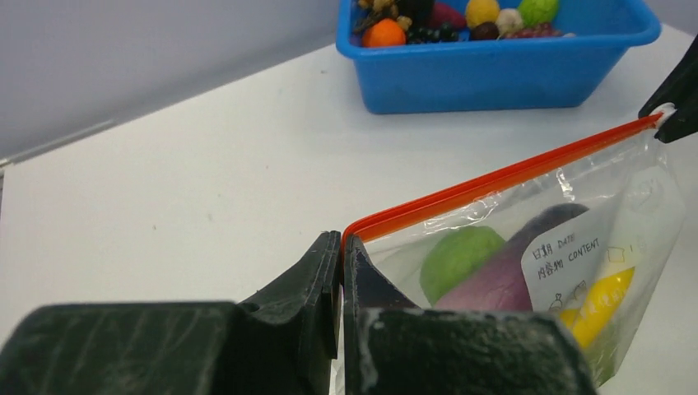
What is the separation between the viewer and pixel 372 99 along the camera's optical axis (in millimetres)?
517

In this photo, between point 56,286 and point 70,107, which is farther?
point 70,107

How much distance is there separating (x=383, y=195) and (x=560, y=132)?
27.0 centimetres

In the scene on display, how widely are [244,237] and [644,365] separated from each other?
17.11 inches

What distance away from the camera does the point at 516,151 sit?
1.594 feet

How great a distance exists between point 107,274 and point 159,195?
0.120 metres

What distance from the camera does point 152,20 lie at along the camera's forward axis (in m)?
0.547

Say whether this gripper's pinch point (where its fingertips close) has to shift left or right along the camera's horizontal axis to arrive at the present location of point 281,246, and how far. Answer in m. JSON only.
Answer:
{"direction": "left", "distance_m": 0.082}

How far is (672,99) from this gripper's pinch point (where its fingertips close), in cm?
23.3

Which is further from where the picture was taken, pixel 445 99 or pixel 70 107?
pixel 70 107

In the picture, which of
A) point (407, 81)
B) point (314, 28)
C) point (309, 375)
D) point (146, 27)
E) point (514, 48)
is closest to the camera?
point (309, 375)

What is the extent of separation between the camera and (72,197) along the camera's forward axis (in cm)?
50.5

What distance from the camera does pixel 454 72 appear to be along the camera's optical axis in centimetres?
46.4

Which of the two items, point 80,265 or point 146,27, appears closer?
point 80,265

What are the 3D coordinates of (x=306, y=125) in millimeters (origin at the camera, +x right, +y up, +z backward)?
(-73, 117, -550)

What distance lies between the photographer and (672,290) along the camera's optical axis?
36.5 centimetres

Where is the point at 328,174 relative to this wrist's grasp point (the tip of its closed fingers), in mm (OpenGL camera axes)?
(-31, 54, -341)

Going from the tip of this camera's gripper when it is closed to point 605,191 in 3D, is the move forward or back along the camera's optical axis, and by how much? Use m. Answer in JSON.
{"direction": "forward", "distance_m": 0.062}

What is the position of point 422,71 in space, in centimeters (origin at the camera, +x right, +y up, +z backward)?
(8.9, 17.0, -46.3)

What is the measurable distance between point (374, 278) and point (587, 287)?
0.176m

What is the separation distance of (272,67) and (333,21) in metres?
0.158

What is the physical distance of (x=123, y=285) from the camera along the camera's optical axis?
0.419m

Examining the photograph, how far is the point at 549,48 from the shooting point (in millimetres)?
418

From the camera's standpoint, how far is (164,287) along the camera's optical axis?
0.414 m

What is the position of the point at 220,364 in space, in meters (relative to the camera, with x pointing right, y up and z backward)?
(-0.012, -0.014, -0.031)

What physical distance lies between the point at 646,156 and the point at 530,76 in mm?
280

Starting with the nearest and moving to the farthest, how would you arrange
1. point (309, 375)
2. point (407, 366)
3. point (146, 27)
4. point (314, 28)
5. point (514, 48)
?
point (407, 366) → point (309, 375) → point (514, 48) → point (146, 27) → point (314, 28)
